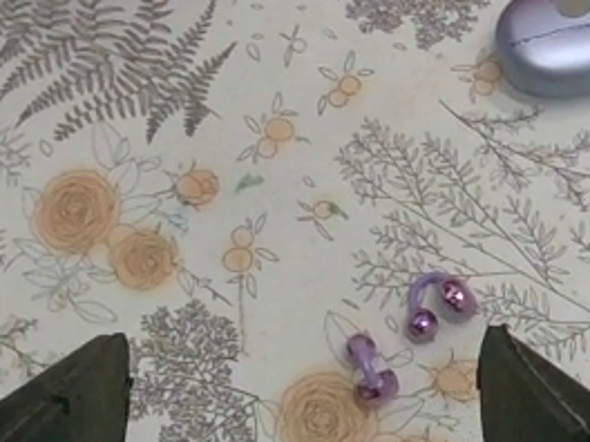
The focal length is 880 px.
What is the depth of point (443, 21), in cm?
39.0
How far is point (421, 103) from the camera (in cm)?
38.1
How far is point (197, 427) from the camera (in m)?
0.359
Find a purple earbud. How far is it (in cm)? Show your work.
Position in the image: (378, 389)
Endpoints: (365, 336), (379, 399)
Span in the image = sqrt((379 - 365)^2 + (399 - 336)^2) = 65 px
Real span: about 2.5 cm
Distance = focal length * real span / span in the image = 880 * 2.5 / 65 = 33.8 cm
